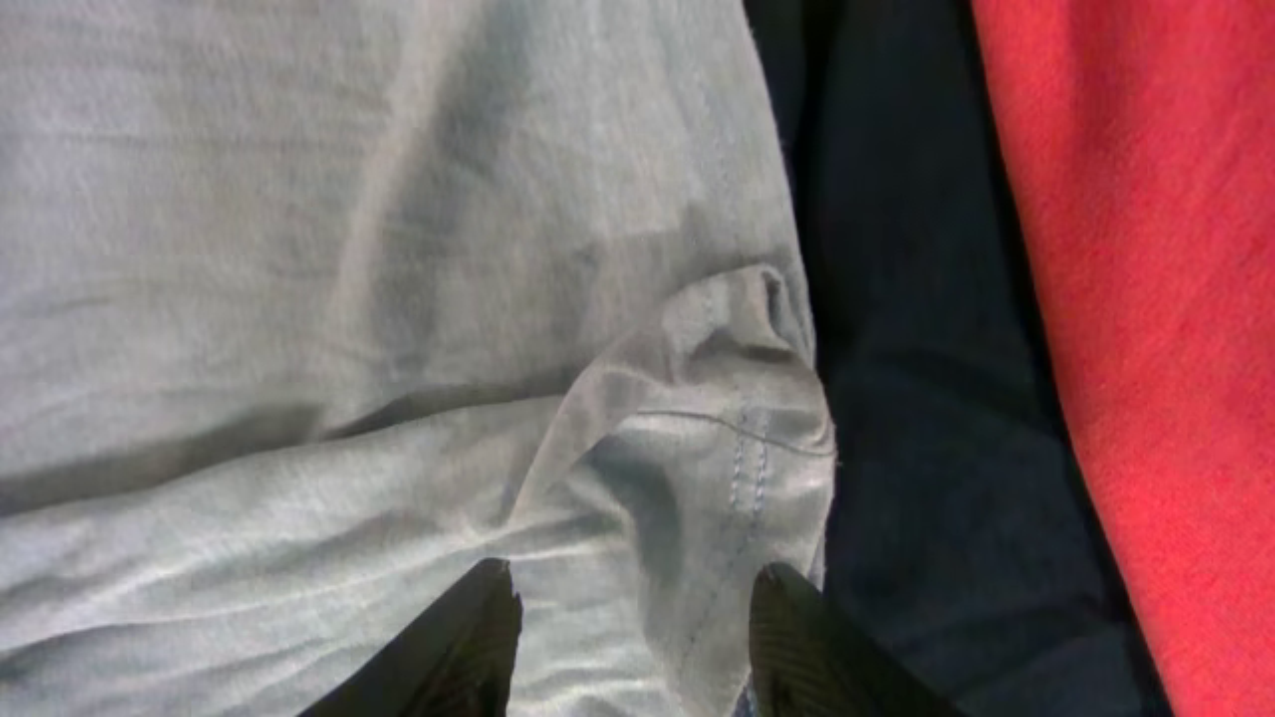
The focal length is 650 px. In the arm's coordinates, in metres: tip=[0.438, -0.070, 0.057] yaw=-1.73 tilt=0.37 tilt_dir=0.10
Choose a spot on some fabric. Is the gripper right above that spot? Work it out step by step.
Fabric: at (409, 341)
Going straight down, the gripper lands at: (652, 503)
Offset right in the image ~ -0.063 m
Offset up in the image ~ 0.032 m
Image right, in the arm's axes = (cos(yaw), sin(yaw)) = (cos(-1.73), sin(-1.73)) = (-0.159, -0.987)
Image up, in the arm's axes = (-sin(yaw), cos(yaw)) = (0.987, -0.159)
Move = offset right * image right + offset up * image up = -0.063 * (-0.159, -0.987) + 0.032 * (0.987, -0.159) = (0.042, 0.057) m
Target = tip + move = (0.438, -0.070) + (0.042, 0.057) = (0.480, -0.013) m
Distance to move = sqrt(0.042**2 + 0.057**2) = 0.071 m
Lined up (within 0.02 m)? 0.071 >= 0.02, so no
